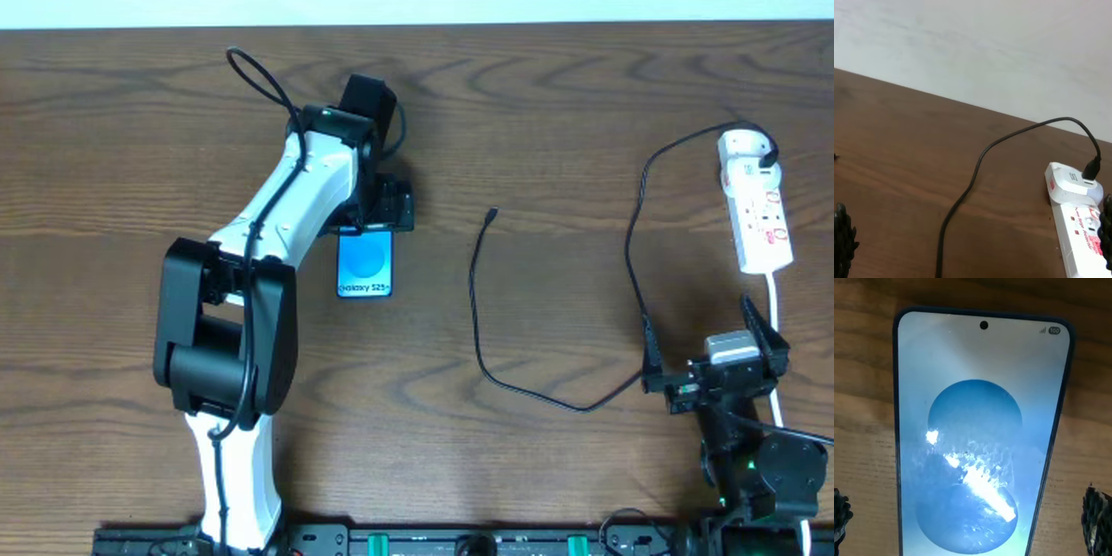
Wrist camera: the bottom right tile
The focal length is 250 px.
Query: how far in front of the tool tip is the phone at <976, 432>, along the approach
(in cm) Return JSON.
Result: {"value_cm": 3}
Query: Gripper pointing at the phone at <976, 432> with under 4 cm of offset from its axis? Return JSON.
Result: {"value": true}
